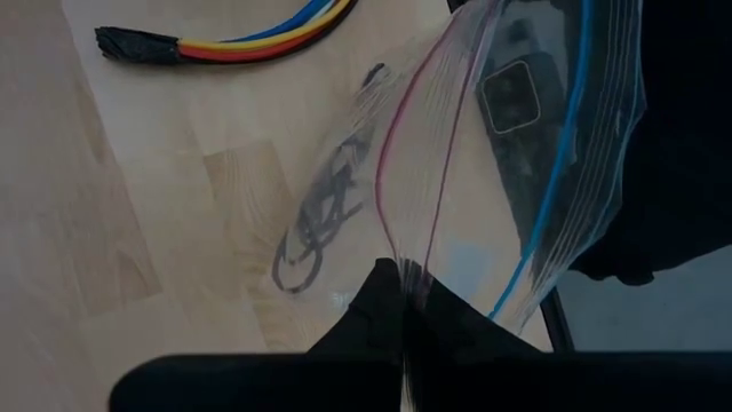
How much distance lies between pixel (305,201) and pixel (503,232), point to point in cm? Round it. I get 16 cm.
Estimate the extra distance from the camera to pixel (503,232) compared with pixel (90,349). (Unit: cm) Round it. 10 cm behind.
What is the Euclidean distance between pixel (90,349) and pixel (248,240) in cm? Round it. Estimated: 10 cm.
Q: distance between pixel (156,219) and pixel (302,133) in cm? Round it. It's about 10 cm.
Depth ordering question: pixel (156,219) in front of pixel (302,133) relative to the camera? yes
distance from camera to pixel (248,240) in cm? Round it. The camera is 22 cm from pixel (248,240).
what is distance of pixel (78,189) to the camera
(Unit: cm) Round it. Estimated at 20 cm.
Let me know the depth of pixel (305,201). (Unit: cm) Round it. Close to 24 cm.
